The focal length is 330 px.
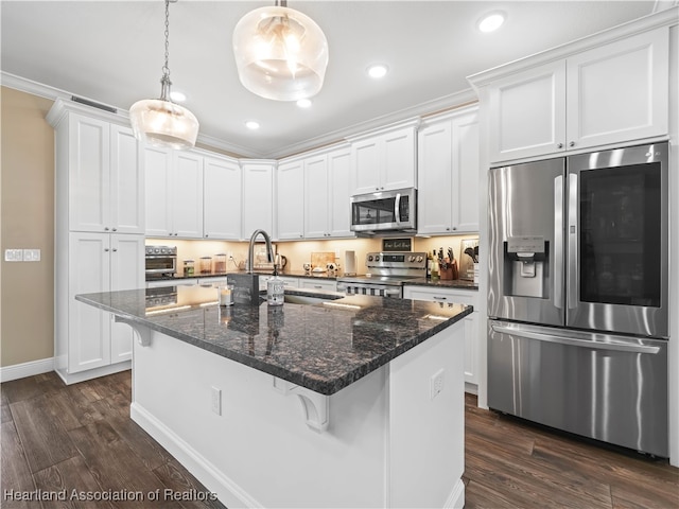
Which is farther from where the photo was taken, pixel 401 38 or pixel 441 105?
pixel 441 105

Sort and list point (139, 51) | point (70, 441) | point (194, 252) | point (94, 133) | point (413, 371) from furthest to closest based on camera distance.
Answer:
point (194, 252) > point (94, 133) > point (139, 51) > point (70, 441) > point (413, 371)

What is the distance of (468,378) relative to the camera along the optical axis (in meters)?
2.88

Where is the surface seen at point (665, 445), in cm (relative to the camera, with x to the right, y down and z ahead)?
(191, 112, 191)

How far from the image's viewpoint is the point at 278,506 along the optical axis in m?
1.37

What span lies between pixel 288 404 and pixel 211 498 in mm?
840

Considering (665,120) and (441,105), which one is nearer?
(665,120)

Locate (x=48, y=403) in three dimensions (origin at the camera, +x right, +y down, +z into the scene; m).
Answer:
(-2.39, 1.23, 2.68)

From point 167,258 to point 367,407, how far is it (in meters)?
3.71

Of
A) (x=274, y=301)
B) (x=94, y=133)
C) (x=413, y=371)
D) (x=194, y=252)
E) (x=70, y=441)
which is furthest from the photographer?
(x=194, y=252)

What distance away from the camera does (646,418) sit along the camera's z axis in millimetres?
1942

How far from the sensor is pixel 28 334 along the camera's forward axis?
3.24 m

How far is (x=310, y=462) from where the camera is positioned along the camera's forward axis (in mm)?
1230

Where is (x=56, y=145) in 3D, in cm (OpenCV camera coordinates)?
(-292, -112, 336)

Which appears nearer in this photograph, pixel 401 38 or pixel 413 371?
pixel 413 371

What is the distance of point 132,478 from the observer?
178 centimetres

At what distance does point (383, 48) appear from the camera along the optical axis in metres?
2.62

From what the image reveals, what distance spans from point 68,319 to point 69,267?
49 cm

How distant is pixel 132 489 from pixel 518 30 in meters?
3.82

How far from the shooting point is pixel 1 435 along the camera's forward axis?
2.20m

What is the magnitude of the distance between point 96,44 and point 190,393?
2753 mm

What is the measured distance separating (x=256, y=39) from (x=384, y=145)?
258 centimetres

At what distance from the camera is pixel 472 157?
3143mm
